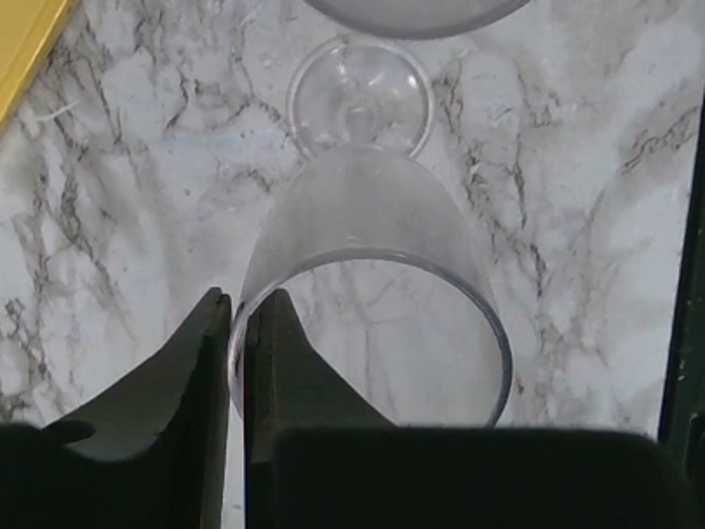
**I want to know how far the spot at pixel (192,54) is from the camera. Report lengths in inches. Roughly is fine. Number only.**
12

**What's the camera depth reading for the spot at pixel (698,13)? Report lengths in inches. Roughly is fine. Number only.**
12

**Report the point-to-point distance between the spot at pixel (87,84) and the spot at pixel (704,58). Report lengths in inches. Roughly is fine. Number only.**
11

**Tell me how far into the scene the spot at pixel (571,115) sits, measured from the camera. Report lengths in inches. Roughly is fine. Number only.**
13

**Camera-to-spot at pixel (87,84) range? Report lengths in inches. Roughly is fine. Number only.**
12

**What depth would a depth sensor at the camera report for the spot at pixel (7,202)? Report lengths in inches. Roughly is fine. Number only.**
13

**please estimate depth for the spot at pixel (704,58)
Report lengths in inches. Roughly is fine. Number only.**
12

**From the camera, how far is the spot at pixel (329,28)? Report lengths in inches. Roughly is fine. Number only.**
12

